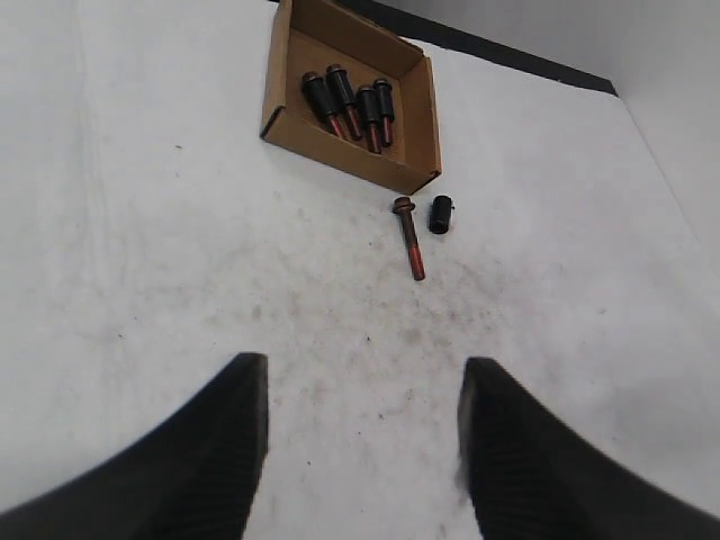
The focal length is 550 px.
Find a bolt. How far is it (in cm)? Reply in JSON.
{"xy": [411, 236], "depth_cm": 46.8}
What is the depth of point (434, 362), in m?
0.429
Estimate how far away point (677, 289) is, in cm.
68.4
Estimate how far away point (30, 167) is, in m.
0.336
